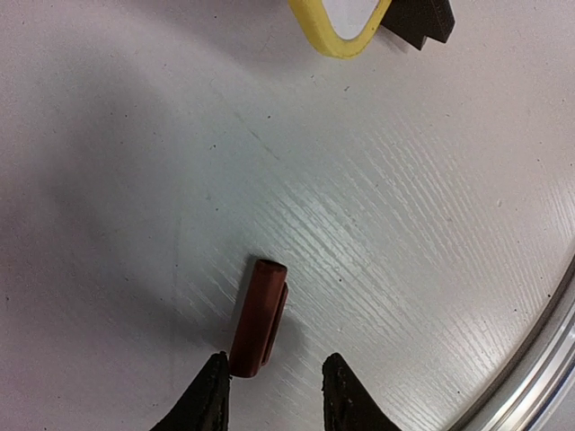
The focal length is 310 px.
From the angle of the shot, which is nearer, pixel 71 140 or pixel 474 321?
pixel 71 140

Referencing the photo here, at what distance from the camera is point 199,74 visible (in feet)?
0.319

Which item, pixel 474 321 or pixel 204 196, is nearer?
pixel 204 196

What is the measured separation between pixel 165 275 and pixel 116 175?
3.9 cm

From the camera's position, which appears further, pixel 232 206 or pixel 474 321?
pixel 474 321

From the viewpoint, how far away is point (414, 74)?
0.365 feet

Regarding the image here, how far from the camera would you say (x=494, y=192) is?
0.401 ft

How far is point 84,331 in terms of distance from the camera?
0.095 metres

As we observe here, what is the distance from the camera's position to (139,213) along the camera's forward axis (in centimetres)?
9.7

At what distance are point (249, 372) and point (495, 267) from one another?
0.125 m

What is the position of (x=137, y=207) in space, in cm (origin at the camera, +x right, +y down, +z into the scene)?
(-4.9, -0.1, 9.6)

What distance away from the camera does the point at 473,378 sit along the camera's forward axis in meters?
0.129

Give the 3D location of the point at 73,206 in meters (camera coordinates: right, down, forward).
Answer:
(-0.074, -0.001, 0.092)

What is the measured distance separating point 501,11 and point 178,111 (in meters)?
0.188

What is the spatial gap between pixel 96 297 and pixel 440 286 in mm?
140

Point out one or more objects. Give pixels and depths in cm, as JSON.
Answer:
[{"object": "red marker cap", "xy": [259, 316], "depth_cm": 9.6}]

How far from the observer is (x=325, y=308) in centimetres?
11.0

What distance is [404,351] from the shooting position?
0.118 metres
